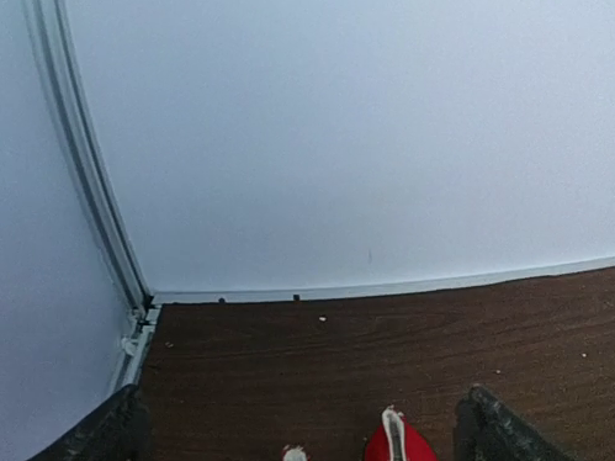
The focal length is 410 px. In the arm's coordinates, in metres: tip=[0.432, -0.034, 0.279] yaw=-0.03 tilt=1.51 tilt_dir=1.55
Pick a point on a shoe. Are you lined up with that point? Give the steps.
Shoe: at (399, 456)
Where the gripper would land if it went straight down: below the picture
Offset right in the picture ≈ 0.057 m
Offset up in the picture ≈ 0.084 m
Picture right, in the arm's axes = (cos(yaw), sin(yaw)) = (cos(-0.03), sin(-0.03)) = (1.000, -0.030)
Picture up, in the arm's axes = (-sin(yaw), cos(yaw)) = (0.030, 1.000)
Move = offset right · picture right + offset up · picture up = 0.057 · (1.000, -0.030) + 0.084 · (0.030, 1.000) = (0.060, 0.082) m
New position = tip + move = (0.432, -0.034) + (0.060, 0.082) = (0.492, 0.048) m
Distance to move = √(0.060² + 0.082²) = 0.102 m
Lined up (within 0.02 m)? 0.102 ≥ 0.02, so no
